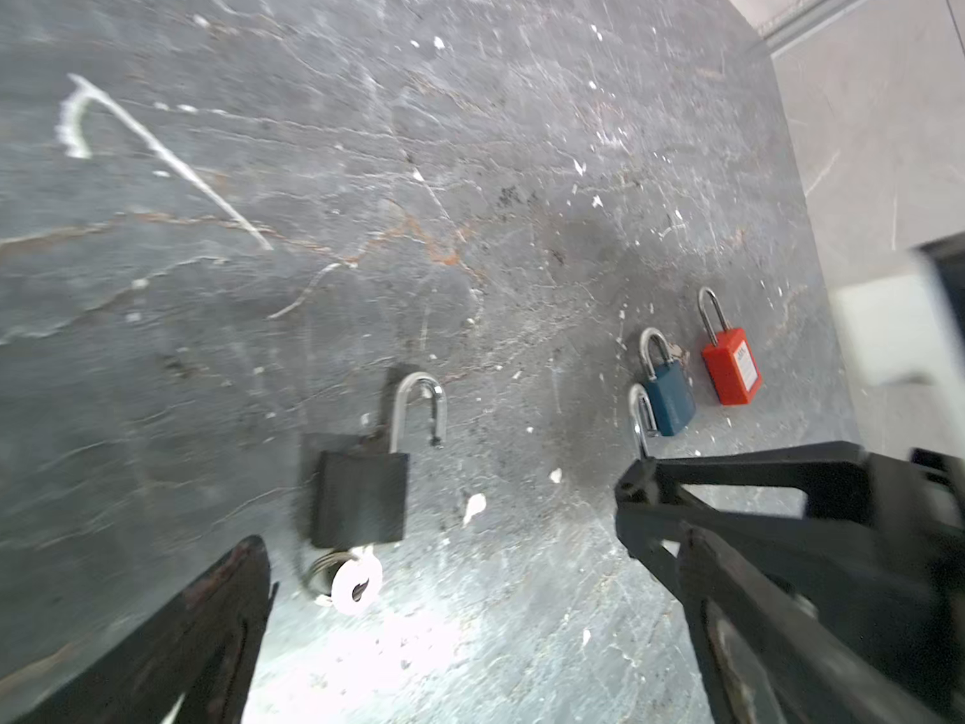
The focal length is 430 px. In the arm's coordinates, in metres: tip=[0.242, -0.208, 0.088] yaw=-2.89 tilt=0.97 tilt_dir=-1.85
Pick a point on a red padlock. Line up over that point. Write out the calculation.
Red padlock: at (726, 377)
Where the gripper would land: (362, 538)
Error right in the picture ≈ 0.283 m
Error up in the picture ≈ 0.085 m
Picture right, in the arm's axes = (cos(yaw), sin(yaw)) = (cos(-2.89), sin(-2.89)) = (-0.969, -0.249)
Picture up, in the arm's axes = (-sin(yaw), cos(yaw)) = (0.249, -0.969)
Move = error right × picture right + error up × picture up = 0.283 × (-0.969, -0.249) + 0.085 × (0.249, -0.969) = (-0.253, -0.153) m
Goal = tip + move = (0.242, -0.208) + (-0.253, -0.153) = (-0.011, -0.361) m
Length of the move = √((-0.253)² + (-0.153)²) = 0.296 m
Lined up already (within 0.02 m)? 0.296 ≥ 0.02, so no
